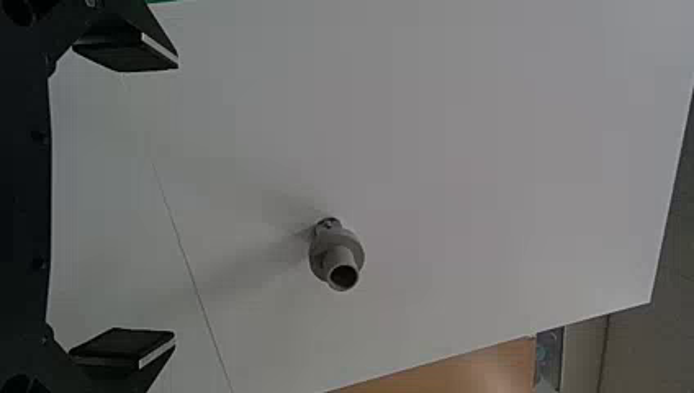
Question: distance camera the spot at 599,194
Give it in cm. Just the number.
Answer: 57.2

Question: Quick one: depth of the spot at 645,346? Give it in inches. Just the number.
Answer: 62.9

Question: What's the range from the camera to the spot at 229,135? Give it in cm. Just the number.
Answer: 43.6

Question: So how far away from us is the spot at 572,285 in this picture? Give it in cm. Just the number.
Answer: 62.9

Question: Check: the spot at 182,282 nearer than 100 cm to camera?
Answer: Yes

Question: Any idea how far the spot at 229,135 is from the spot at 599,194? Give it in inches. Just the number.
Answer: 22.8

